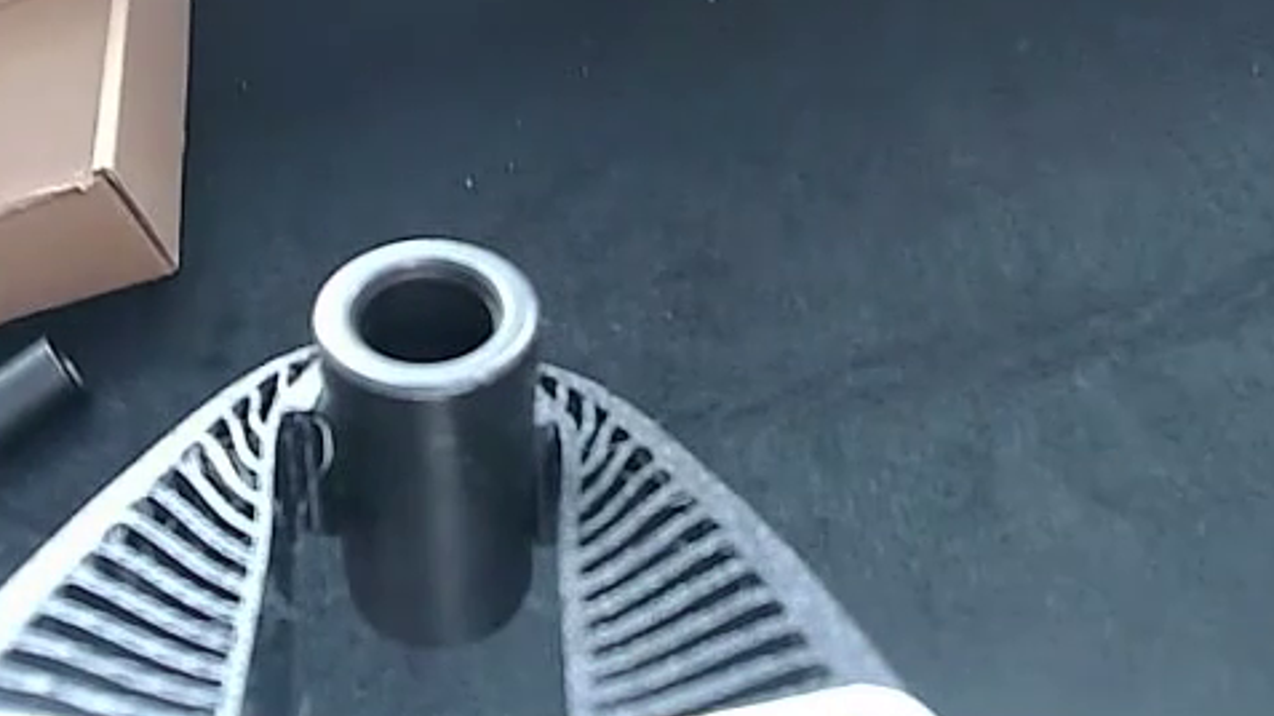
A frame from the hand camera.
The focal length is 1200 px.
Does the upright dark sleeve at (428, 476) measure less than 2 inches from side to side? yep
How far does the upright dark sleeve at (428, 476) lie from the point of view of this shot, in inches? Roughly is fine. Approximately 4 inches.
